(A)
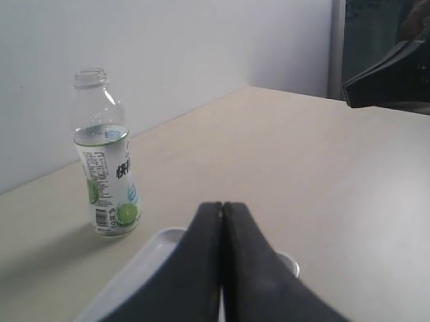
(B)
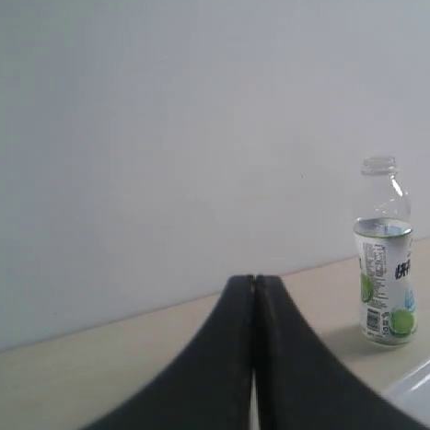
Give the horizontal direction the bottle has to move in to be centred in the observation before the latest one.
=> right
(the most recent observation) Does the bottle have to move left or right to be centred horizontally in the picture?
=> left
